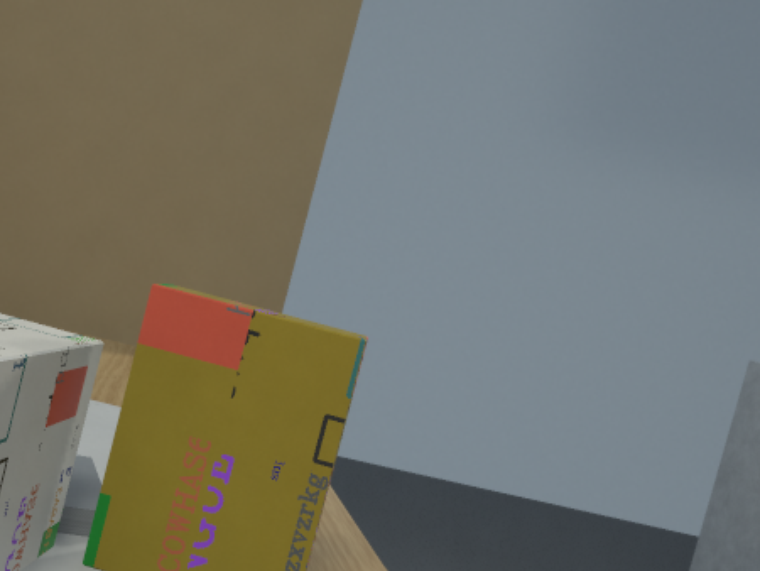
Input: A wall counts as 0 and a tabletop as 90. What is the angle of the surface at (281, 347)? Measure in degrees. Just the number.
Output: 0
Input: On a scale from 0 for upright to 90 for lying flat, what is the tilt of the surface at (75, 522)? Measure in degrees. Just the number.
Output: 0
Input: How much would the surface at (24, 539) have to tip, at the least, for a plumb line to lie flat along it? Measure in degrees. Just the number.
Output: 0
